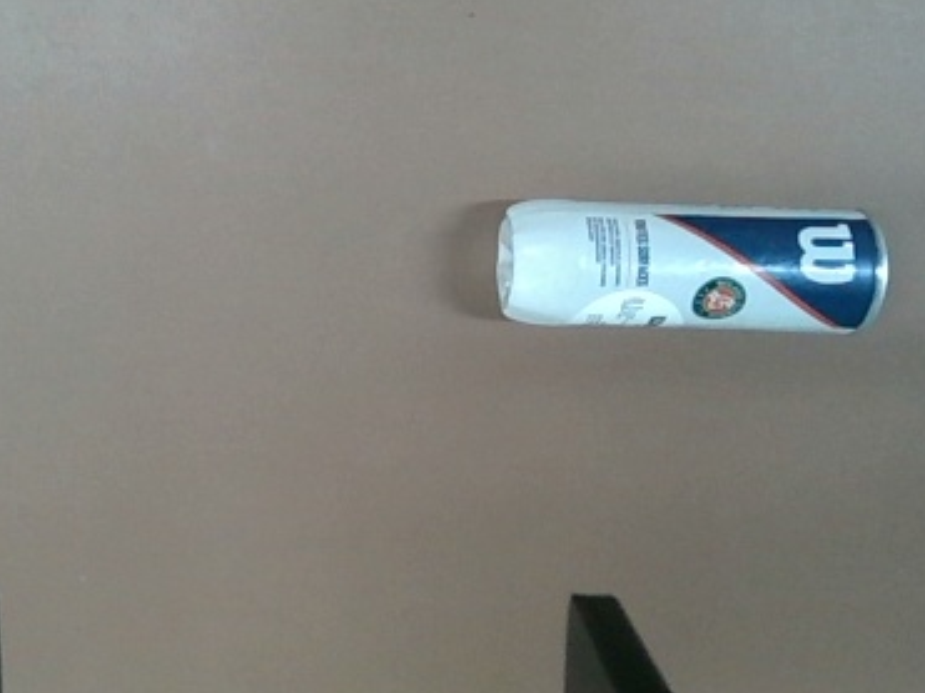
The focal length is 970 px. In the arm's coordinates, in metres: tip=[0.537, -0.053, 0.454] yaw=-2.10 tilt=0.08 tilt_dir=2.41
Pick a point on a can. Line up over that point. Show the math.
Can: at (577, 262)
Spot straight below the gripper: (339, 264)
Error right in the image ≈ 0.135 m
Error up in the image ≈ 0.009 m
Image right, in the arm's axes = (cos(yaw), sin(yaw)) = (cos(-2.10), sin(-2.10)) = (-0.505, -0.863)
Image up, in the arm's axes = (-sin(yaw), cos(yaw)) = (0.863, -0.505)
Move = error right × image right + error up × image up = 0.135 × (-0.505, -0.863) + 0.009 × (0.863, -0.505) = (-0.060, -0.121) m
Target = tip + move = (0.537, -0.053) + (-0.060, -0.121) = (0.477, -0.174) m
Distance to move = √((-0.060)² + (-0.121)²) = 0.135 m
Already lined up (within 0.02 m)? 0.135 ≥ 0.02, so no
